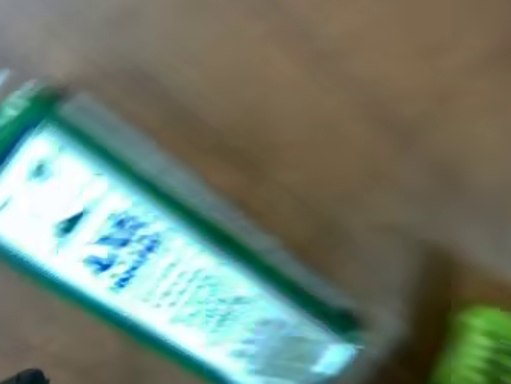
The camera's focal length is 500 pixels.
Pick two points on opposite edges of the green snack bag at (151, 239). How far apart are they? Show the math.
Physical size ≈ 4.2 cm
Opposite edges: (107, 319), (190, 172)
Size in pixels = sqrt((190 - 107)^2 + (319 - 172)^2) = 169 px
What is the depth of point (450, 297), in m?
0.16
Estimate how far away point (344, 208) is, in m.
0.14
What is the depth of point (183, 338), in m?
0.12
